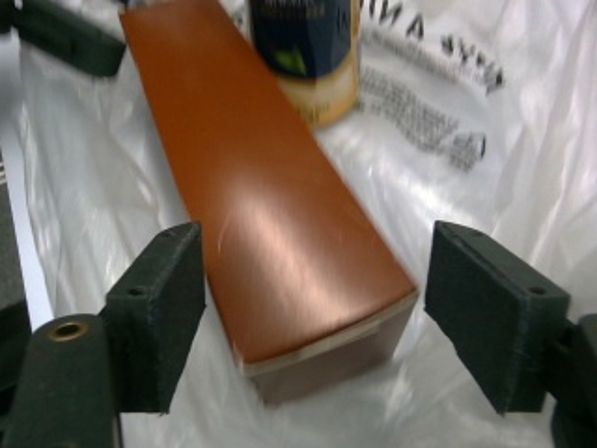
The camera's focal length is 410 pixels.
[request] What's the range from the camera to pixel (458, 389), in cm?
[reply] Estimated at 13.4 cm.
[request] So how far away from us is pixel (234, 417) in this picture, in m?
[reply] I'd estimate 0.132 m.
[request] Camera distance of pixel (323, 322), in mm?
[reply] It's roughly 107 mm from the lens.
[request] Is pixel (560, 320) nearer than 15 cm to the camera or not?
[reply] Yes
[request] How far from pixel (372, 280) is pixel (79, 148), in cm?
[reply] About 17.7 cm, straight-line.
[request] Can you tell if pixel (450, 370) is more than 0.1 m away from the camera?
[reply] Yes
